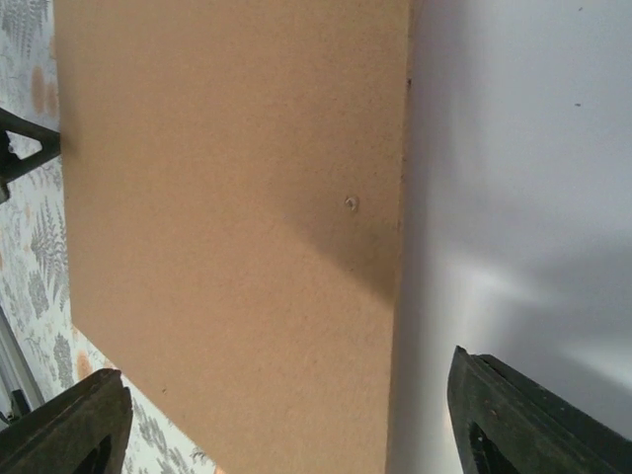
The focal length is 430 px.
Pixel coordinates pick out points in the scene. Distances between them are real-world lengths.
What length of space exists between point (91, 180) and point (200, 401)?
0.17 meters

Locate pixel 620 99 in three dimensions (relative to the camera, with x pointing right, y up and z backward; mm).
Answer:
(62, 28, -92)

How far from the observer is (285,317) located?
0.525 feet

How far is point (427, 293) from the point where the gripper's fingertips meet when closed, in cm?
5.2

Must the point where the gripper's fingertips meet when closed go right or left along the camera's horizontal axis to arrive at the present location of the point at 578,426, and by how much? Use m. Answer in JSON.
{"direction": "right", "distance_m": 0.044}

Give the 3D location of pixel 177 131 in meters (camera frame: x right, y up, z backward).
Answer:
(-0.067, 0.051, -0.200)

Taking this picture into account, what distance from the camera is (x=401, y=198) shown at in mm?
125

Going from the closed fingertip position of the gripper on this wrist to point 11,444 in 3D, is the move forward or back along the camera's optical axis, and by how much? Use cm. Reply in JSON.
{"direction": "back", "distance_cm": 3.7}

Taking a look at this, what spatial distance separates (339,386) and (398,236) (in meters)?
0.06

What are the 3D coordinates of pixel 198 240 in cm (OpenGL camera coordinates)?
(-5.5, -0.2, -19.6)

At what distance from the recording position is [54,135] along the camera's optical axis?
30.7 cm

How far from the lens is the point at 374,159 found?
129 mm

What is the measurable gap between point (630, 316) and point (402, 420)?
0.07m

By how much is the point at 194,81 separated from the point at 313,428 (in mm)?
154

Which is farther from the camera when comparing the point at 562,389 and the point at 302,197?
the point at 302,197

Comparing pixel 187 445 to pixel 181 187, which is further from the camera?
pixel 187 445

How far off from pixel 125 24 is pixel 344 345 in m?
0.21

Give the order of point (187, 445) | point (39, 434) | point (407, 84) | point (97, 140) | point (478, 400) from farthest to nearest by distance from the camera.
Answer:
point (97, 140) > point (187, 445) > point (407, 84) > point (478, 400) > point (39, 434)

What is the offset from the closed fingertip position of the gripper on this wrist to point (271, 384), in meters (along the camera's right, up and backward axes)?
(-0.012, -0.024, -0.074)

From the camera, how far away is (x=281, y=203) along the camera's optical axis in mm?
156

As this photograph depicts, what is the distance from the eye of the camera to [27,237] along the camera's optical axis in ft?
1.39

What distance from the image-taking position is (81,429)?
0.07 metres

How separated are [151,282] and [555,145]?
20.2cm

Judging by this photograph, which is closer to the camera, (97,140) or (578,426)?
(578,426)

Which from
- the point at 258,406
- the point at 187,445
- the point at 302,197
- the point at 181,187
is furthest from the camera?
the point at 187,445

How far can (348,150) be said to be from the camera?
0.442 ft

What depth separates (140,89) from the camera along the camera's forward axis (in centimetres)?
22.2
